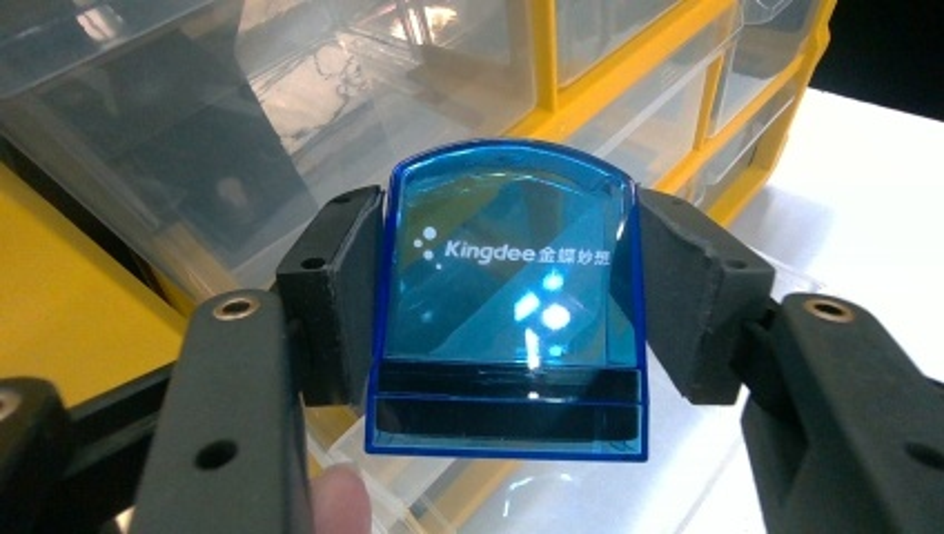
the blue translucent block near (508, 370) width across: 5 cm
